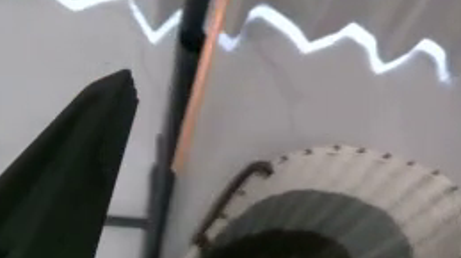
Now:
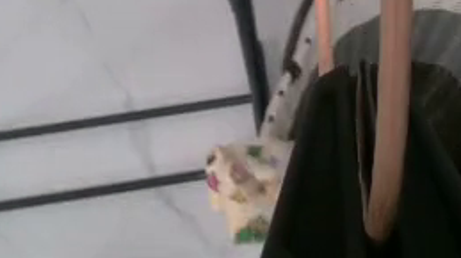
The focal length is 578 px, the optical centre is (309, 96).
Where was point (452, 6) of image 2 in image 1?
[366, 197]
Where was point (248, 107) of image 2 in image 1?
[137, 234]
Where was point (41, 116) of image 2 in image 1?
out of view
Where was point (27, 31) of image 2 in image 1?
out of view
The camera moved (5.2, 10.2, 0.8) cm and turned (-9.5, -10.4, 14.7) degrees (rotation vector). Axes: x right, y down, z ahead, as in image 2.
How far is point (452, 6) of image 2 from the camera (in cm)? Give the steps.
Match in image 1: (366, 197)
Lens distortion: small
With the camera's turn undone = (366, 197) rotated by (9.5, 10.4, -14.7) degrees = (485, 71)
Shift in y = 71 - 6 = 65 px
Pixels from centre = 71 - 96 = -25 px
Depth = (focal length * move down - pixels from centre * move ahead) / shift = (578 * 10.2 - (-25) * 0.8) / 65 = (5895.6 - (-20)) / 65 = 5915.6 / 65 = 91.0 cm
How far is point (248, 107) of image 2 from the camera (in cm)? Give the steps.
Match in image 1: (137, 234)
Lens distortion: small
With the camera's turn undone = (137, 234) rotated by (9.5, 10.4, -14.7) degrees = (275, 157)
Shift in y = 157 - 107 = 50 px
Pixels from centre = 157 - 96 = 61 px
Depth = (focal length * move down - pixels from centre * move ahead) / shift = (578 * 10.2 - 61 * 0.8) / 50 = (5895.6 - 48.8) / 50 = 5846.8 / 50 = 116.9 cm
